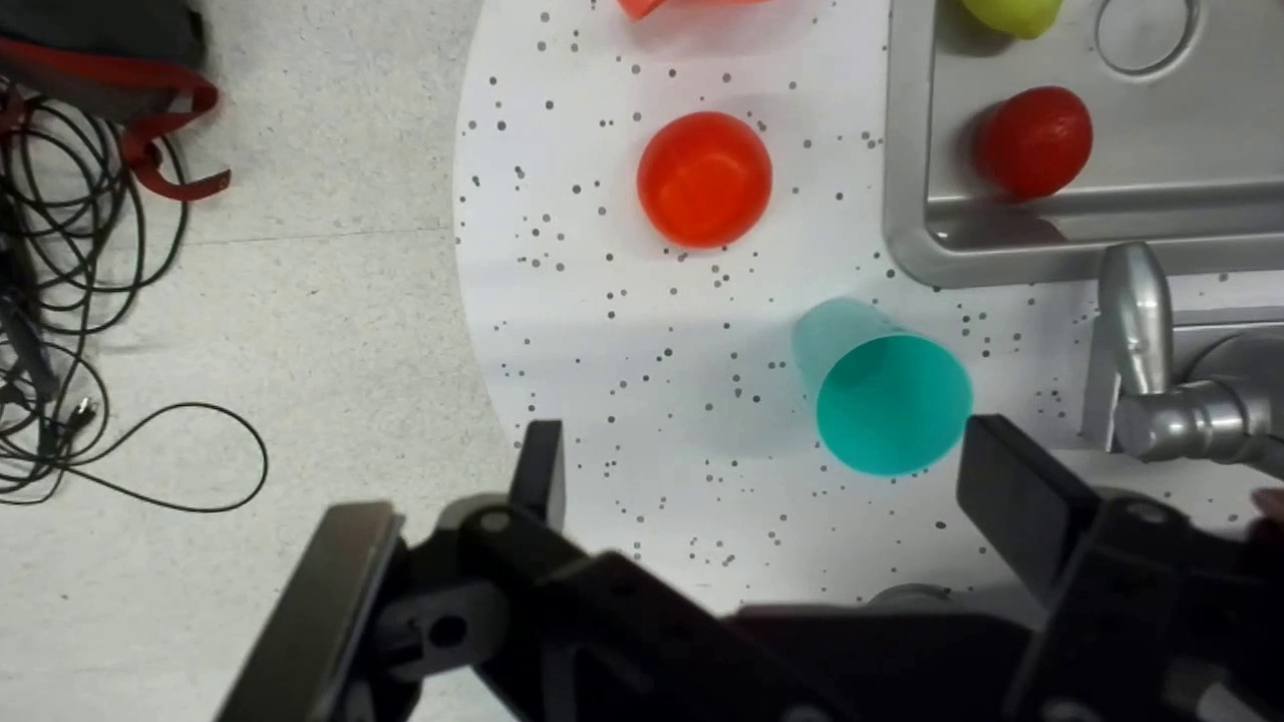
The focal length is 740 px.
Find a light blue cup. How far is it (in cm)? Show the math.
Position in the image: (889, 387)
Edges: (836, 456), (905, 330)
Span in pixels = sqrt((905 - 836)^2 + (456 - 330)^2) = 144 px
Real span: about 4.4 cm
Depth = focal length * real span / span in pixels = 740 * 4.4 / 144 = 22.6 cm
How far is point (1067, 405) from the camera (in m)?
0.293
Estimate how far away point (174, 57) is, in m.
0.731
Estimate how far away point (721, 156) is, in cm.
23.9
